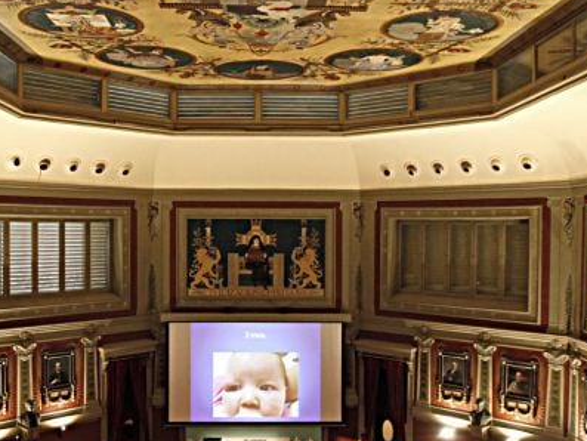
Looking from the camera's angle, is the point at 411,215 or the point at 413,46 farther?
the point at 411,215

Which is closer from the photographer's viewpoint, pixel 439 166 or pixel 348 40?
pixel 348 40

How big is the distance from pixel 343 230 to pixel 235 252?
259cm

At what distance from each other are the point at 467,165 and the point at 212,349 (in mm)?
6898

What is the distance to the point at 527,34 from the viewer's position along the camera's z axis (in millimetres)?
11682

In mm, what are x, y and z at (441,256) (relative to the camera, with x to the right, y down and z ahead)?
(3291, 827, 16510)

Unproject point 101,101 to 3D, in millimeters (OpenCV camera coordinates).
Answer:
(-3767, -2317, 13967)

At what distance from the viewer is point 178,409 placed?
16224 millimetres

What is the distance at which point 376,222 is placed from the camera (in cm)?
1710

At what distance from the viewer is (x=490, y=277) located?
15735mm

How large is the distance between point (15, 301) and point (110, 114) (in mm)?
4289

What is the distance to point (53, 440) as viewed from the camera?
14934mm

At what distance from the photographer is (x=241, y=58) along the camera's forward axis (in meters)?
13.1

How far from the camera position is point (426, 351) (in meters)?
16.1

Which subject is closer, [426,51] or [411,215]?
[426,51]

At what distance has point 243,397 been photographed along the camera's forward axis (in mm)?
16379

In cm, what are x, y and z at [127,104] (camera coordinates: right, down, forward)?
(-338, -235, 1454)

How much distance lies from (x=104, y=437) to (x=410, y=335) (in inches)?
283

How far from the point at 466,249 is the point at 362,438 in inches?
194

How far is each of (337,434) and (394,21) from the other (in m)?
9.93

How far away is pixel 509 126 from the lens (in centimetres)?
1355
